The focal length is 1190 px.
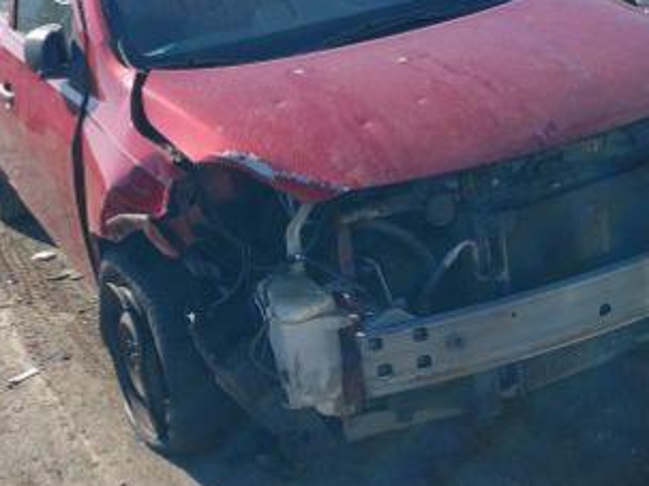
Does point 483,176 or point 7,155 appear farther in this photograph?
point 7,155

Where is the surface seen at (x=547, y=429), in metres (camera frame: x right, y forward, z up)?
(0.72, 3.98, -0.60)

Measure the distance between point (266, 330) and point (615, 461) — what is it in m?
1.21

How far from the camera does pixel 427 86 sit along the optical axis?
3.48m

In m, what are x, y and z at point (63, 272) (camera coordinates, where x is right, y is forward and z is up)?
(-1.30, 5.87, -0.15)

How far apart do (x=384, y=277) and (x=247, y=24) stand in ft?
4.11

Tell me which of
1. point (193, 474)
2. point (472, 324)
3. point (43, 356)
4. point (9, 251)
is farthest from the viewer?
point (9, 251)

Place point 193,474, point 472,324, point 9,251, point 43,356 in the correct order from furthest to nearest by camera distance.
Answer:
point 9,251
point 43,356
point 193,474
point 472,324

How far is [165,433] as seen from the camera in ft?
12.9

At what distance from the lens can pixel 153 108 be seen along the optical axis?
368 centimetres

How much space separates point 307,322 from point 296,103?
708mm

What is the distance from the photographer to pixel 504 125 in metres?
3.28

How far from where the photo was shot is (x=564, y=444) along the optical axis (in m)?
3.89

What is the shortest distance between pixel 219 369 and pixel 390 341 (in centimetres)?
65

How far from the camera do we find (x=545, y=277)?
133 inches

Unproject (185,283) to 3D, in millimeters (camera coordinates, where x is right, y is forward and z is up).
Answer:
(-435, 3716, -127)

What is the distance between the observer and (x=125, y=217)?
3651mm

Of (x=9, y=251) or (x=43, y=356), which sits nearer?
(x=43, y=356)

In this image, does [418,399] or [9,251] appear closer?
[418,399]

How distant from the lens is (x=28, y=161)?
499 cm

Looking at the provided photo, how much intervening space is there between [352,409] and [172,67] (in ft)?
4.51

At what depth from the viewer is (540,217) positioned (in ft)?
11.0

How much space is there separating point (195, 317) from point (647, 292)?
1.30 meters
